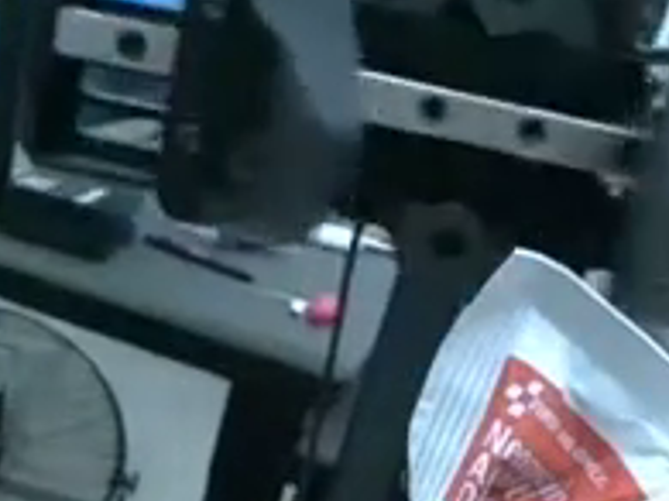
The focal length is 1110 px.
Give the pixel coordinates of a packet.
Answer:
[560,437]

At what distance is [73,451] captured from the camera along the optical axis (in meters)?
2.05

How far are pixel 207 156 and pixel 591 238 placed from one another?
8.8 centimetres

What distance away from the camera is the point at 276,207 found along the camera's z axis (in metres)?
0.21

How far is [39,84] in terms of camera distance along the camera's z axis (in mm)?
229

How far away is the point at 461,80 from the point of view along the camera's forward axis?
0.24 m

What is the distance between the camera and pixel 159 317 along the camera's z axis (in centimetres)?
102.5

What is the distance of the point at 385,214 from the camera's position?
256mm

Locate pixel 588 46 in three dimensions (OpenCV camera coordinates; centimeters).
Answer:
(5.3, -4.2, 23.8)

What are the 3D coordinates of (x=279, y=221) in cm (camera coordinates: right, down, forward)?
(-1.0, -0.5, 21.4)

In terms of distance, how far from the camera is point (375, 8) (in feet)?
0.79

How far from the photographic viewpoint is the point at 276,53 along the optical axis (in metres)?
0.21
